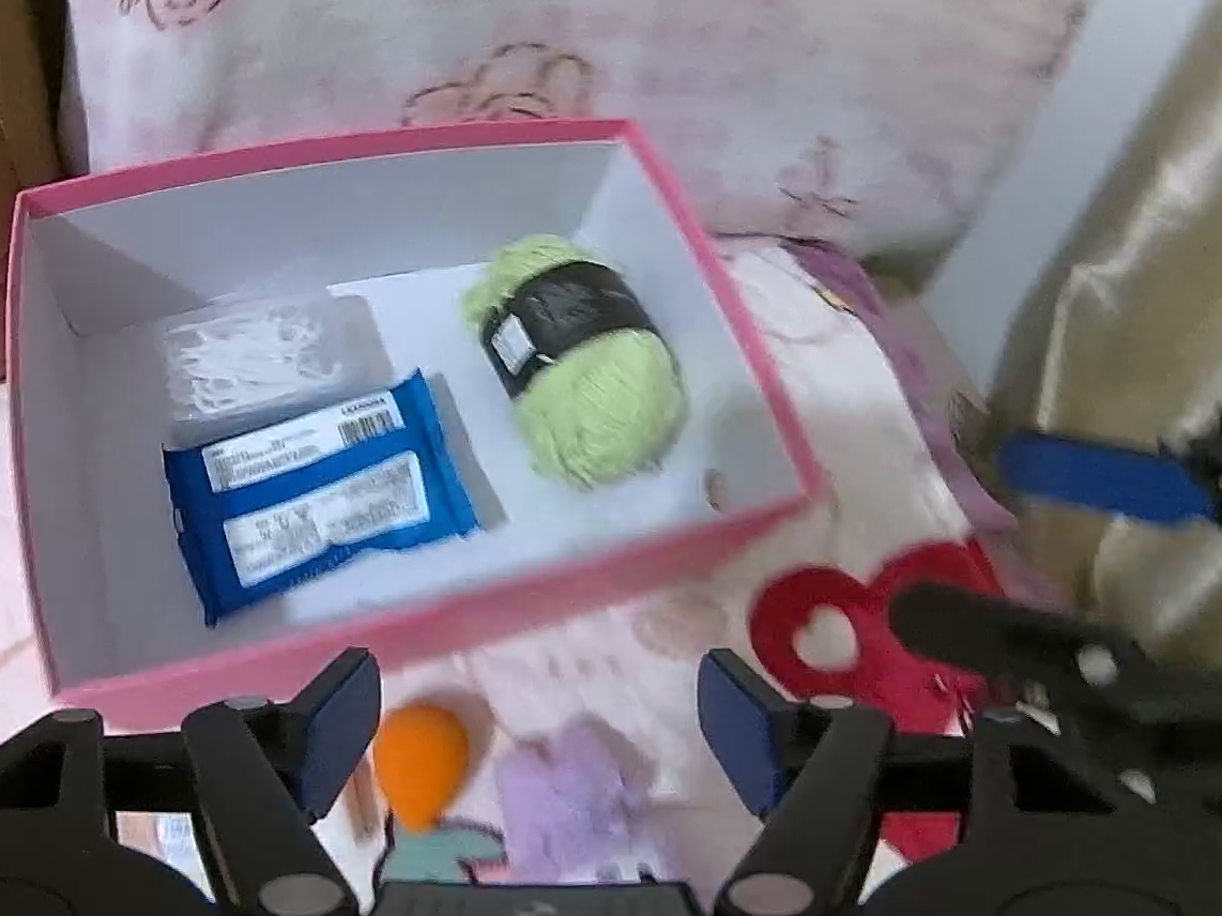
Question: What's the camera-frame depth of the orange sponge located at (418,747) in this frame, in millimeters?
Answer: 293 millimeters

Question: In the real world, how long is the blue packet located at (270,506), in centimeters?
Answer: 12.4 centimeters

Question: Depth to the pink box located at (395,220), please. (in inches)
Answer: 14.5 inches

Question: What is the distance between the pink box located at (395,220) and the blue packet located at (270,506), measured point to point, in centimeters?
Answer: 15.0 centimeters

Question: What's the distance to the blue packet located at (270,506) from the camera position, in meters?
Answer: 0.326 meters

